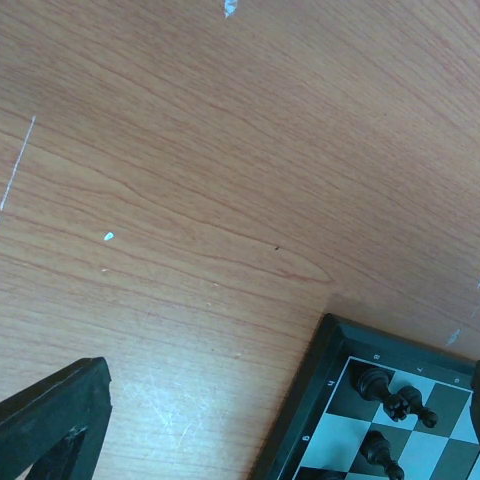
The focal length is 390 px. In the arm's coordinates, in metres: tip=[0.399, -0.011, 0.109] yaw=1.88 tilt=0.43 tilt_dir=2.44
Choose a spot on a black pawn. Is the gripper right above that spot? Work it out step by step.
Black pawn: pixel (428, 415)
Spot straight below the gripper: (216, 276)
Offset right in the picture ≈ 0.102 m
Offset up in the picture ≈ -0.077 m
Picture right, in the arm's axes = (cos(yaw), sin(yaw)) = (cos(1.88), sin(1.88)) = (-0.304, 0.953)
Picture up, in the arm's axes = (-sin(yaw), cos(yaw)) = (-0.953, -0.304)
Move = offset right × picture right + offset up × picture up = 0.102 × (-0.304, 0.953) + (-0.077) × (-0.953, -0.304) = (0.042, 0.121) m
Goal = tip + move = (0.399, -0.011) + (0.042, 0.121) = (0.441, 0.110) m
Distance to move = √(0.042² + 0.121²) = 0.128 m
Lined up (within 0.02 m)? 0.128 ≥ 0.02, so no
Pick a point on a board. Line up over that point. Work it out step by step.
Board: pixel (322, 427)
Spot straight below the gripper: (216, 276)
Offset right in the picture ≈ 0.049 m
Offset up in the picture ≈ -0.083 m
Picture right, in the arm's axes = (cos(yaw), sin(yaw)) = (cos(1.88), sin(1.88)) = (-0.304, 0.953)
Picture up, in the arm's axes = (-sin(yaw), cos(yaw)) = (-0.953, -0.304)
Move = offset right × picture right + offset up × picture up = 0.049 × (-0.304, 0.953) + (-0.083) × (-0.953, -0.304) = (0.064, 0.072) m
Goal = tip + move = (0.399, -0.011) + (0.064, 0.072) = (0.463, 0.061) m
Distance to move = √(0.064² + 0.072²) = 0.096 m
Already lined up (within 0.02 m)? 0.096 ≥ 0.02, so no
